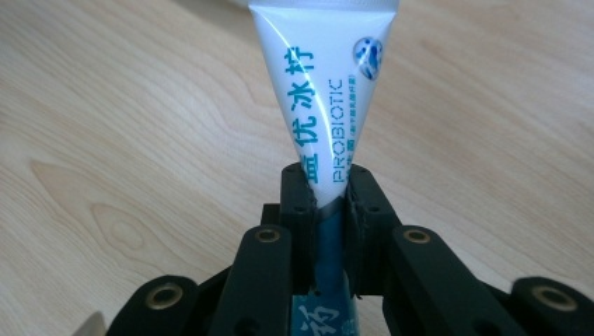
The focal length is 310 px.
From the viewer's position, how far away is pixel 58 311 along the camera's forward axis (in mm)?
180

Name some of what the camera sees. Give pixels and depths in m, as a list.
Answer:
- white tube (325, 90): 0.076 m

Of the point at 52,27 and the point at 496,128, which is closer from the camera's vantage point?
the point at 496,128

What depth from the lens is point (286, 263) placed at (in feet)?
0.200

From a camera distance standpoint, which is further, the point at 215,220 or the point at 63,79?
the point at 63,79

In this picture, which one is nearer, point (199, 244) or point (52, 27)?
point (199, 244)

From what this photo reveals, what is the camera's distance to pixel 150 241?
189 mm

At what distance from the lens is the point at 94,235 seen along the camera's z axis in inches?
7.52

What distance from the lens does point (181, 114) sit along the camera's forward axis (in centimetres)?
21.1

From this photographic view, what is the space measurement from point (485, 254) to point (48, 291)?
26.4 cm

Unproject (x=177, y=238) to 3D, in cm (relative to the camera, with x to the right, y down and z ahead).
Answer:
(-7.4, 4.4, 18.9)

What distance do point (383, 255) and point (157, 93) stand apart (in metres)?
0.200

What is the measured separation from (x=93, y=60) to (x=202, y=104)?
94 millimetres

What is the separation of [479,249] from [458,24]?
0.161 meters

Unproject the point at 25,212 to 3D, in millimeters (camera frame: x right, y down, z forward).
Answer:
(-176, 29, 196)

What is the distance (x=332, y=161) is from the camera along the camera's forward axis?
8.2 centimetres

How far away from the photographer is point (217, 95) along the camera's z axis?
0.214 metres

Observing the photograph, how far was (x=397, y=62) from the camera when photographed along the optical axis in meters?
0.216
